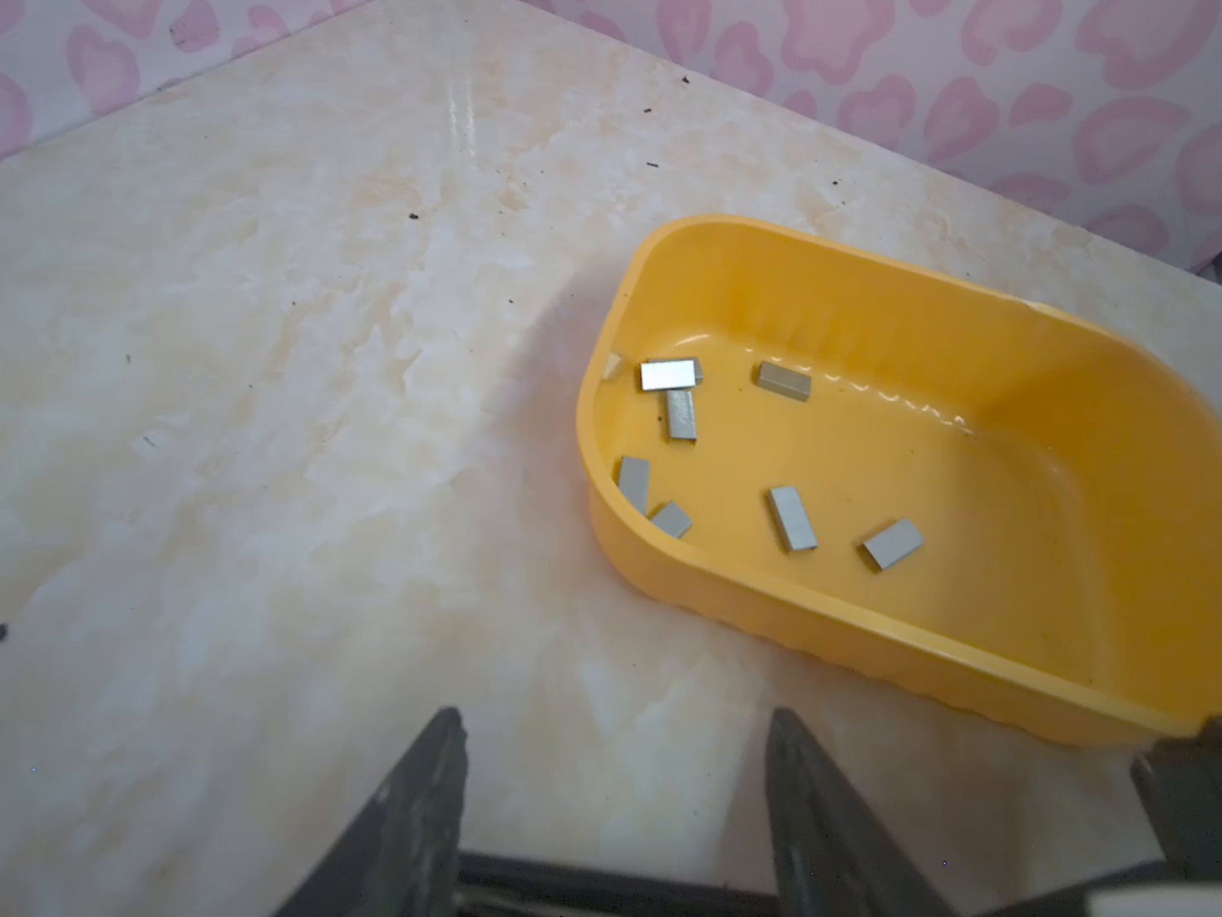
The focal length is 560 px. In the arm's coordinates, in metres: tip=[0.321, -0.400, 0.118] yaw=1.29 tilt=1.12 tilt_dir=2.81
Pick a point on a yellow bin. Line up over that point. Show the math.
Yellow bin: pixel (1093, 609)
Going straight down, the gripper lands at: (568, 807)
Gap right in the image ≈ 0.220 m
Gap up in the image ≈ 0.064 m
Image right, in the arm's axes = (cos(yaw), sin(yaw)) = (cos(1.29), sin(1.29)) = (0.277, 0.961)
Image up, in the arm's axes = (-sin(yaw), cos(yaw)) = (-0.961, 0.277)
Move = gap right · image right + gap up · image up = 0.220 · (0.277, 0.961) + 0.064 · (-0.961, 0.277) = (-0.001, 0.229) m
New position = tip + move = (0.321, -0.400) + (-0.001, 0.229) = (0.320, -0.171) m
Length of the move = √((-0.001)² + 0.229²) = 0.229 m
Lined up before moving (within 0.02 m)? 0.229 ≥ 0.02, so no
